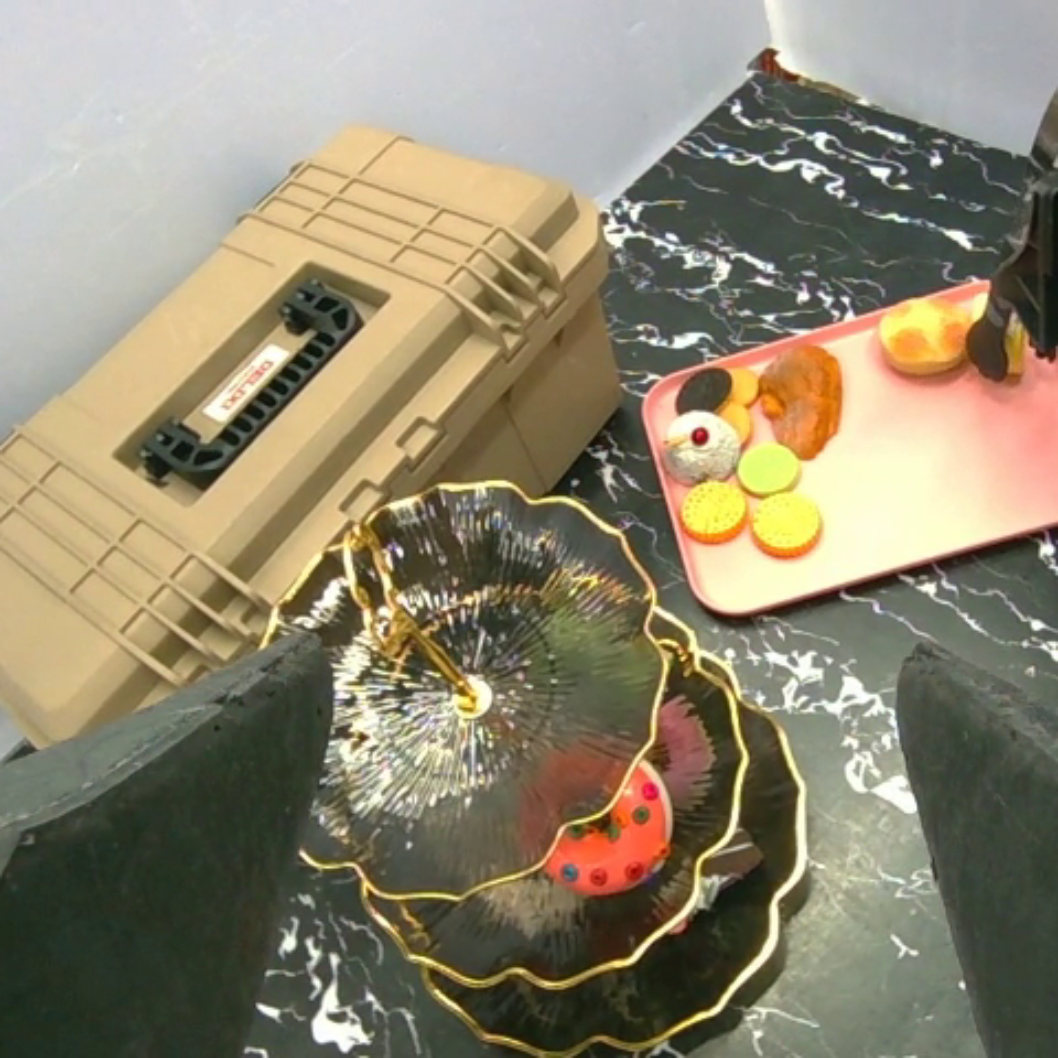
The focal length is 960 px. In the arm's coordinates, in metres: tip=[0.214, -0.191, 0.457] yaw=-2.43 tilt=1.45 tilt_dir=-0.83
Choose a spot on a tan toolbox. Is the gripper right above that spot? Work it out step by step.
Tan toolbox: at (366, 362)
Spot straight below the gripper: (776, 1007)
Gap right in the picture ≈ -0.192 m
Gap up in the picture ≈ 0.308 m
Picture right, in the arm's axes = (cos(yaw), sin(yaw)) = (cos(-2.43), sin(-2.43)) = (-0.757, -0.653)
Picture up, in the arm's axes = (-sin(yaw), cos(yaw)) = (0.653, -0.757)
Move = gap right × picture right + gap up × picture up = -0.192 × (-0.757, -0.653) + 0.308 × (0.653, -0.757) = (0.346, -0.108) m
Goal = tip + move = (0.214, -0.191) + (0.346, -0.108) = (0.560, -0.299) m
Length of the move = √(0.346² + (-0.108)²) = 0.362 m
Lined up (within 0.02 m)? 0.362 ≥ 0.02, so no
